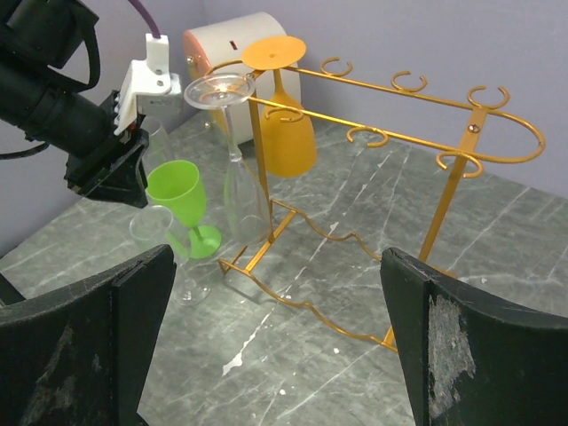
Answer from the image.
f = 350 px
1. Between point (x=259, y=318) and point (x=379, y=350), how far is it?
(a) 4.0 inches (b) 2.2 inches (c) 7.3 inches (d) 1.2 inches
(c) 7.3 inches
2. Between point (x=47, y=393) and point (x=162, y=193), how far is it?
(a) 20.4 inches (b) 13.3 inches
(a) 20.4 inches
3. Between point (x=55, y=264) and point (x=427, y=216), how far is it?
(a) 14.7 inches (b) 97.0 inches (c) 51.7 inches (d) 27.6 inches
(d) 27.6 inches
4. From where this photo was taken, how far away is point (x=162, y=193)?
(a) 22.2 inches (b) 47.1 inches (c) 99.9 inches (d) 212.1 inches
(a) 22.2 inches
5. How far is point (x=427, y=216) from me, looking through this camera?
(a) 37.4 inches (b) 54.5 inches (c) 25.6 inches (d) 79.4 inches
(c) 25.6 inches
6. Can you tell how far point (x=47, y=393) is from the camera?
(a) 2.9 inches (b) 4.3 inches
(a) 2.9 inches
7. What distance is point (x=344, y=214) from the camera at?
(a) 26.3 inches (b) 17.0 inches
(a) 26.3 inches
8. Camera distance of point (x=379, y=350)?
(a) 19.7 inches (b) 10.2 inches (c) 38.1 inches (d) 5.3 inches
(a) 19.7 inches
